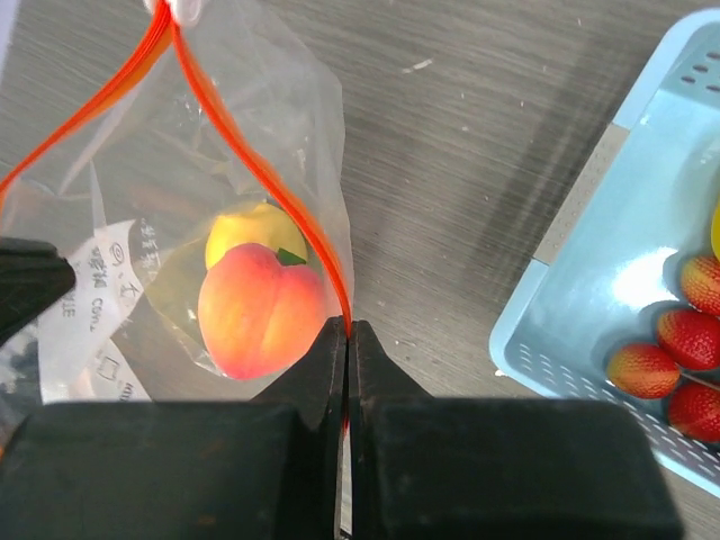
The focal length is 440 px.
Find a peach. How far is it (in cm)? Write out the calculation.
Position in the image: (261, 308)
Edge pixels: (229, 376), (281, 265)
Apparent size = sqrt((281 - 229)^2 + (376 - 265)^2) = 123 px
Actual size: about 7.0 cm
Depth = focal length * actual size / apparent size = 440 * 7.0 / 123 = 25.0 cm
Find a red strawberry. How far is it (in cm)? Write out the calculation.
Position in the image: (689, 332)
Edge pixels: (688, 309), (688, 368)
Apparent size = 368 - 309 = 59 px
Actual size: about 3.6 cm
Depth = focal length * actual size / apparent size = 440 * 3.6 / 59 = 26.8 cm
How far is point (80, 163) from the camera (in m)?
0.45
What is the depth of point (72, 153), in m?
0.45
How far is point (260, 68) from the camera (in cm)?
37.3
